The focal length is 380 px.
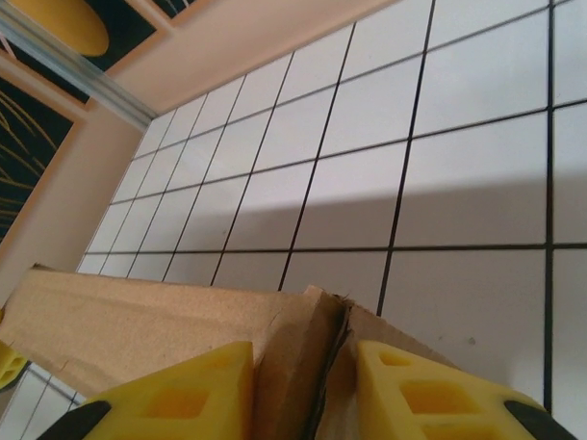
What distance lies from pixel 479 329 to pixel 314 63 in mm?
374

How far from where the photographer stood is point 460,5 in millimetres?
352

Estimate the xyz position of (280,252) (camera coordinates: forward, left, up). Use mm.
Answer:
(353, 12, -30)

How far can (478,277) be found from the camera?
22.9cm

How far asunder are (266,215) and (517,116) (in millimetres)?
236

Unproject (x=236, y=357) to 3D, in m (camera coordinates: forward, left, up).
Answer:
(0.081, 0.012, -0.029)

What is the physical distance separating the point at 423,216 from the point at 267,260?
15.2 centimetres

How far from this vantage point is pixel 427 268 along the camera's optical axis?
0.831 feet

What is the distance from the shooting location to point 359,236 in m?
0.303

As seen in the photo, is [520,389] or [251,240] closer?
[520,389]

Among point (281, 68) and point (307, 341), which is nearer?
point (307, 341)

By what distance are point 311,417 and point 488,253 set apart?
0.190 m

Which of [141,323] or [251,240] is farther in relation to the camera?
[251,240]

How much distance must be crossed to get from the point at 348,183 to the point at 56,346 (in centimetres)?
24.5

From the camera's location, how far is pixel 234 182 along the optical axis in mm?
464

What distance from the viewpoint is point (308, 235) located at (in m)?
0.340

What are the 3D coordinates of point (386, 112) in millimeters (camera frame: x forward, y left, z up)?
(350, -86, 99)

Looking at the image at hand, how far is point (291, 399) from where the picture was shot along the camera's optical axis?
81mm

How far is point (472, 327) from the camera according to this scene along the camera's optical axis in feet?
0.717

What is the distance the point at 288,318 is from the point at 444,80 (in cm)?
29.9

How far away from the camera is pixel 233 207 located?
0.441m

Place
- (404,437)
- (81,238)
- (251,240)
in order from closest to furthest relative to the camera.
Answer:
1. (404,437)
2. (251,240)
3. (81,238)

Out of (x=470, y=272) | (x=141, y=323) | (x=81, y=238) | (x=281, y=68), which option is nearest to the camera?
(x=141, y=323)
